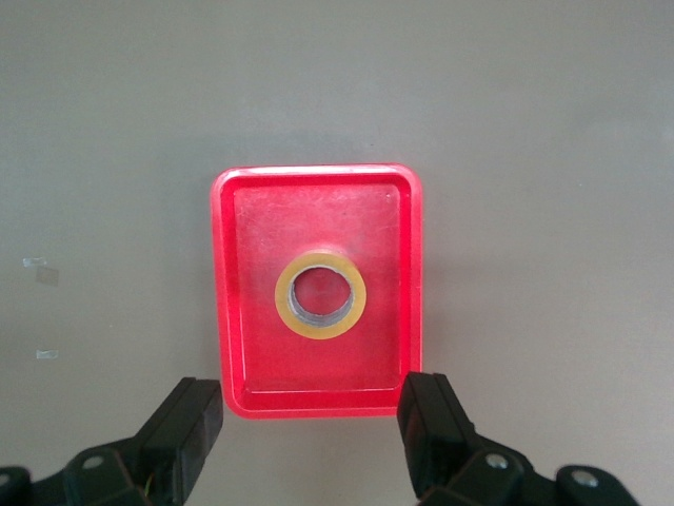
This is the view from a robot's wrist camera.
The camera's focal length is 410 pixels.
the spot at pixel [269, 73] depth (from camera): 0.516 meters
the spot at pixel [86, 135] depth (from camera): 0.526 meters
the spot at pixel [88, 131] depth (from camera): 0.525 meters
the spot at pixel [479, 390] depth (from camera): 0.572 meters
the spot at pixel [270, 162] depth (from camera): 0.531 meters
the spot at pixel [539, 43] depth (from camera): 0.510 meters
